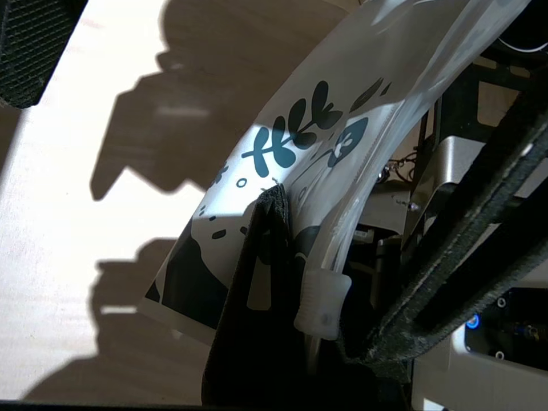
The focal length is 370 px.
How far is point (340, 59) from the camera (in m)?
0.126
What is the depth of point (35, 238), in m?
0.199
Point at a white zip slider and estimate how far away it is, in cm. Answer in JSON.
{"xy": [322, 305], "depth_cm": 7.4}
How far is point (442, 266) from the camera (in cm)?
6.1
